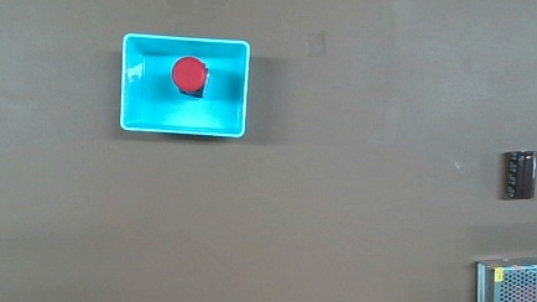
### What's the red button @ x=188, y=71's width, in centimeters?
4.0

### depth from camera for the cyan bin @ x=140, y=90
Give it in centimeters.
60.3

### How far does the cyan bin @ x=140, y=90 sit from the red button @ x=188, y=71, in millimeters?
99

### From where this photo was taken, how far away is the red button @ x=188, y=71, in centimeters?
53.2

